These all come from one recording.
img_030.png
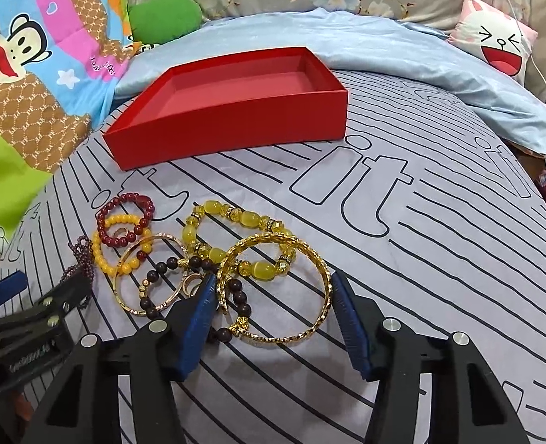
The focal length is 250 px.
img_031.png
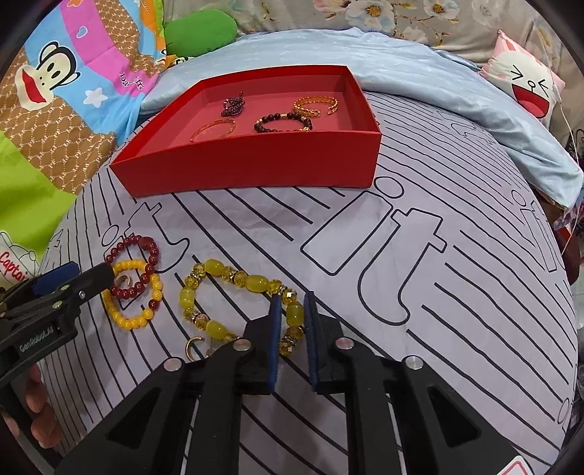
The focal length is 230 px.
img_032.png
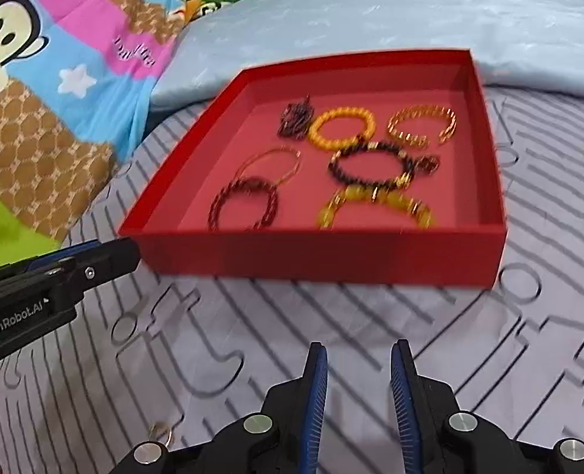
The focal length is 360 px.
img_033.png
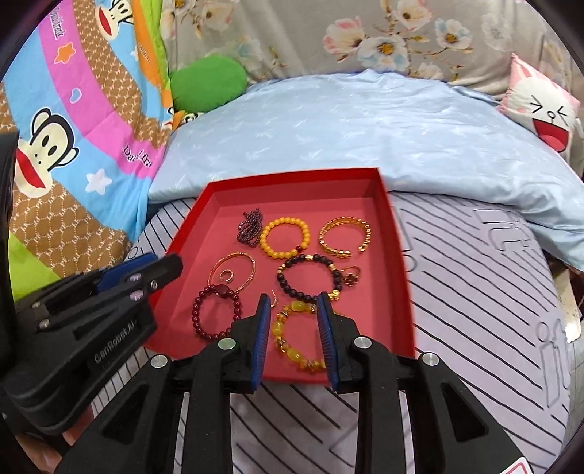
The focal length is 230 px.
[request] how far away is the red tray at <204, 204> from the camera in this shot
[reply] 30 centimeters
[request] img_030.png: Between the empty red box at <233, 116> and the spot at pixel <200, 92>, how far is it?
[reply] 21 centimeters
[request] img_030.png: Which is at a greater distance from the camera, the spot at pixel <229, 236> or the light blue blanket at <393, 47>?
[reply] The light blue blanket at <393, 47>
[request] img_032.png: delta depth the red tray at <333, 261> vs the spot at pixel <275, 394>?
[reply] 10 centimeters
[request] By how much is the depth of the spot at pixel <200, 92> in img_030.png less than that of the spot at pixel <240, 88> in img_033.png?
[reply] 43 centimeters
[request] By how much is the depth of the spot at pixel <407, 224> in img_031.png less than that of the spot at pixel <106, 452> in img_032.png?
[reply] 4 centimeters
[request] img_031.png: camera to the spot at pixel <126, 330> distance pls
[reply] 12 centimeters
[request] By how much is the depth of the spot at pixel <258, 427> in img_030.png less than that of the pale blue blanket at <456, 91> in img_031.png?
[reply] 17 centimeters
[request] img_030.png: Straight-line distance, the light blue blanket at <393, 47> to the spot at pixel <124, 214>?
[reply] 60 centimeters
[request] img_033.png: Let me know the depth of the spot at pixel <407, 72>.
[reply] 66 centimeters
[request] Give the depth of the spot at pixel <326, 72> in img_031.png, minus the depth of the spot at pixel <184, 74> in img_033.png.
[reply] -38 centimeters
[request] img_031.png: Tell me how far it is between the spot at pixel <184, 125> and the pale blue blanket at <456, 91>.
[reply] 47 centimeters
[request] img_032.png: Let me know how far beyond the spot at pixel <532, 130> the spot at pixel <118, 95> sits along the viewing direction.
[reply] 22 centimeters
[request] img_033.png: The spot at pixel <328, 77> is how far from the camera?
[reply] 72 centimeters
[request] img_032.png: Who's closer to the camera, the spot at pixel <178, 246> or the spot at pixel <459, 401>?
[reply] The spot at pixel <459, 401>
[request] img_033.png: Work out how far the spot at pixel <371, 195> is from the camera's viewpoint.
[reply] 29 centimeters
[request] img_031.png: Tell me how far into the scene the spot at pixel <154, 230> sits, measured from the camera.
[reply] 17 centimeters
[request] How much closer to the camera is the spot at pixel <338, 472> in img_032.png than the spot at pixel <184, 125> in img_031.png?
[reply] 12 centimeters
